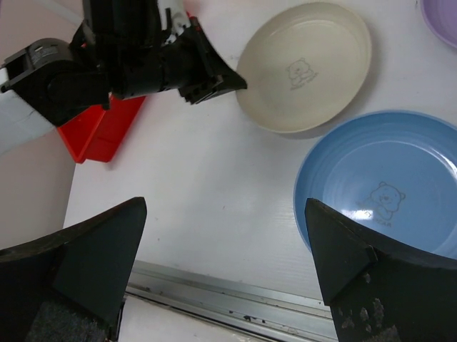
- In a list sorted by decreasing x-coordinate, would an object exactly at the image centre come before or after the blue plate located at (383, 169)?
- after
- Would rotating the camera to the right push the purple plate located at (440, 12) further from the centre of view?
- no
